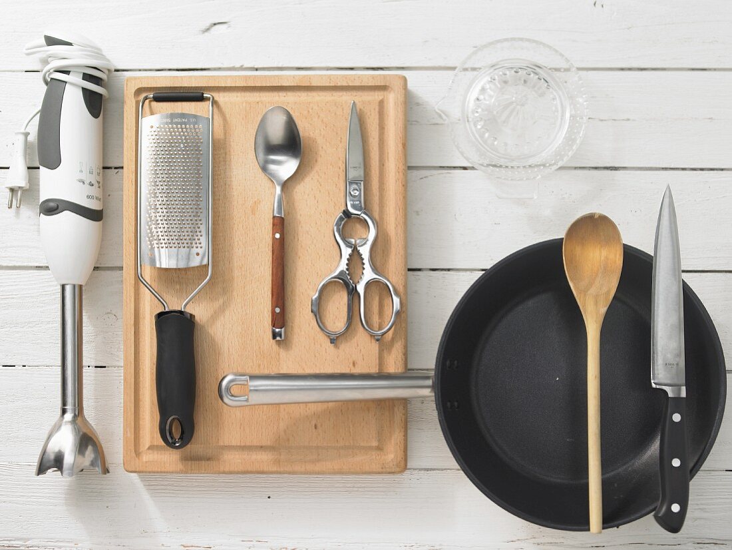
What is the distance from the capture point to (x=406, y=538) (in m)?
0.69

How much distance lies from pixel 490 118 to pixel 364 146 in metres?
0.14

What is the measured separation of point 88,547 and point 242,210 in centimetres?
43

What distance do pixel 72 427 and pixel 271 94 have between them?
42 cm

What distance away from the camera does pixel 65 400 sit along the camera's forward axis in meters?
0.65

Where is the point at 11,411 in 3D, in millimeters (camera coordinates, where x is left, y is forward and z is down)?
(408, 697, 158)

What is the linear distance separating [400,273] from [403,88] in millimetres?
202

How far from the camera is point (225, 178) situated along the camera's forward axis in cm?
67

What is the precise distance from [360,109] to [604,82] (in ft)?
0.91

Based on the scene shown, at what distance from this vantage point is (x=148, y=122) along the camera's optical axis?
65cm

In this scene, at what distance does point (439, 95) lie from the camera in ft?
2.25

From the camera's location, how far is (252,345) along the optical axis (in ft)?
2.18

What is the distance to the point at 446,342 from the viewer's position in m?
0.63

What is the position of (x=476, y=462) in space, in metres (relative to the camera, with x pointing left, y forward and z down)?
(-0.12, 0.64, 0.20)

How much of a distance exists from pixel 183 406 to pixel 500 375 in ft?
1.12

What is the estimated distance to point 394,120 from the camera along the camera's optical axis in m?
0.66

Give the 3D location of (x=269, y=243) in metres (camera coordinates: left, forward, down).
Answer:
(0.11, 0.67, -0.03)

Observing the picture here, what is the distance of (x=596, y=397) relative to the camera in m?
0.60
